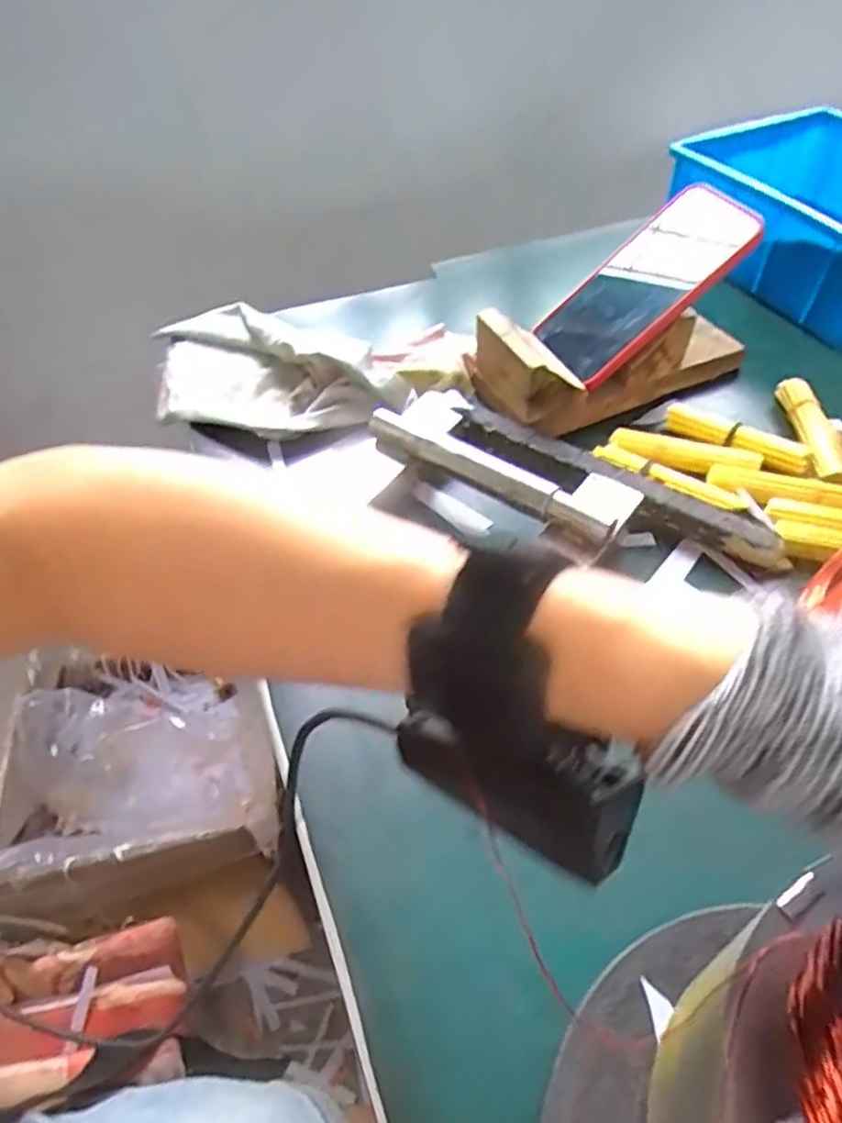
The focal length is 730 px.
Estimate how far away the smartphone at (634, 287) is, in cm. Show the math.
Edge pixels: (562, 364), (737, 202)
Actual span across the view ~ 17.9 cm
Span in the image = sqrt((737 - 562)**2 + (364 - 202)**2) = 238 px
Distance from the camera = focal length * actual span / span in the image = 730 * 17.9 / 238 = 54.9 cm
